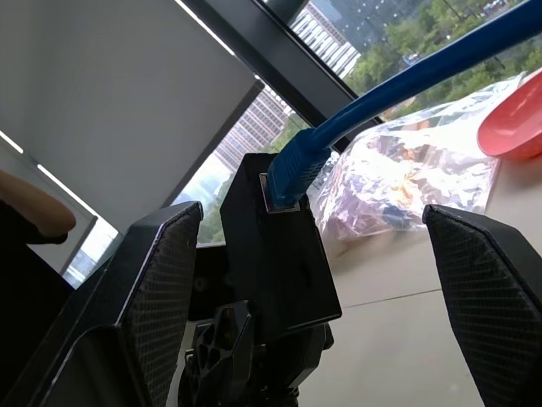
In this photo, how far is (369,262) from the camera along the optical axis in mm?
527

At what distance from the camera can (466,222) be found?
83 millimetres

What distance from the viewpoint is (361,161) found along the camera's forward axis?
61.7cm

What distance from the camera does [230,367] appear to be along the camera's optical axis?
0.467 ft

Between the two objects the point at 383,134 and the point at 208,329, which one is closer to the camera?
the point at 208,329

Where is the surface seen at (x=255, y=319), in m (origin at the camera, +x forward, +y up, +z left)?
(0.139, -0.041, 0.005)

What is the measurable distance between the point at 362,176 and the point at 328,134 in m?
0.51

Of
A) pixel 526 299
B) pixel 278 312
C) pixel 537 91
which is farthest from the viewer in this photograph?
pixel 537 91

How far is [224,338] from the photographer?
0.15m

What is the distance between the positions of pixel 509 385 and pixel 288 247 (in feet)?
0.24

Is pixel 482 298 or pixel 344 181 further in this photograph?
pixel 344 181

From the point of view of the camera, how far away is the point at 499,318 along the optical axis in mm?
70

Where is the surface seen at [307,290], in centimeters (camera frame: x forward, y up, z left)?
(12.9, -2.8, -1.2)

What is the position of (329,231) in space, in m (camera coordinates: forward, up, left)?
(0.576, -0.041, -0.085)

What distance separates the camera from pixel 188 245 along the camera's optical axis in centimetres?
9.2

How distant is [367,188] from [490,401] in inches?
19.90

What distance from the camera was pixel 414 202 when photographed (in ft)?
1.61

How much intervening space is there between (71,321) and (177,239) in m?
0.03

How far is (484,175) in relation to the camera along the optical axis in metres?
0.45

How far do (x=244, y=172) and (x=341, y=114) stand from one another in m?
0.05

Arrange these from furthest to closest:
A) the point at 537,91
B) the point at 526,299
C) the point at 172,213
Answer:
the point at 537,91
the point at 172,213
the point at 526,299

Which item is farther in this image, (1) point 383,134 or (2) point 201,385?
(1) point 383,134

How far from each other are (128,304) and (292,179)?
67mm
